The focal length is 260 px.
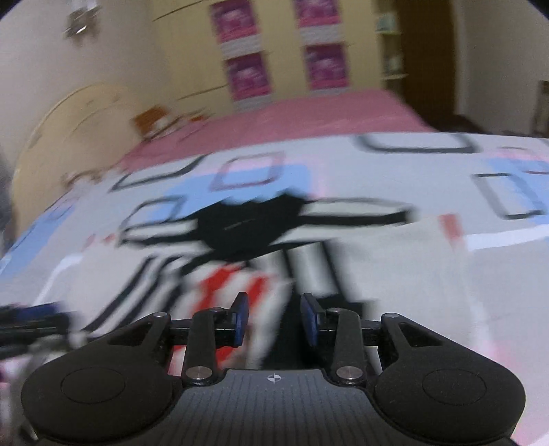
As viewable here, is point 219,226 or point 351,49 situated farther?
point 351,49

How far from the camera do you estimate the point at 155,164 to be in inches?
52.31

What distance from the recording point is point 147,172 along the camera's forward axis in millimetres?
542

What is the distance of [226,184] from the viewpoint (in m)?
0.410

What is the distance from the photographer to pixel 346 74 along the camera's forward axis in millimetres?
1958

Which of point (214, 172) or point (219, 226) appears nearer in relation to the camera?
point (219, 226)

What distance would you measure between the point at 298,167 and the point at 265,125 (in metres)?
1.081

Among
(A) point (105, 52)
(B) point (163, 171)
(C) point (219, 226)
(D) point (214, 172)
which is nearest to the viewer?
(C) point (219, 226)

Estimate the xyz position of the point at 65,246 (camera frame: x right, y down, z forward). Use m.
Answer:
(-0.407, 0.017, 0.374)

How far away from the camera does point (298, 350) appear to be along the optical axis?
17.5 centimetres

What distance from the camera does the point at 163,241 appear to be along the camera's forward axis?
1.052 ft

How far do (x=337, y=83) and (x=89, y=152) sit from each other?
6.901 ft

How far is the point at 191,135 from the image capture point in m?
1.676

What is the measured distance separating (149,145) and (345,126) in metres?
1.303

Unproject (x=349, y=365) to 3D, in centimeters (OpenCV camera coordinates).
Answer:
(2.0, 3.4, 6.1)

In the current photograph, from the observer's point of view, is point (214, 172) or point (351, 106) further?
point (351, 106)

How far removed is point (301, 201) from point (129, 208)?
0.325m

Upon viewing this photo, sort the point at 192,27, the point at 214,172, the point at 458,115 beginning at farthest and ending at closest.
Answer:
the point at 458,115 → the point at 192,27 → the point at 214,172

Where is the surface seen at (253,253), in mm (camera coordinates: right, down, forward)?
(-23, 17, 271)

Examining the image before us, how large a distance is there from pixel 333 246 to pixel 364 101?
5.168ft

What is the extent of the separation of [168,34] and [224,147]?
1684 mm

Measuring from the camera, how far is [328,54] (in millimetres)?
1846

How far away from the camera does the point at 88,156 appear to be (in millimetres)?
1160
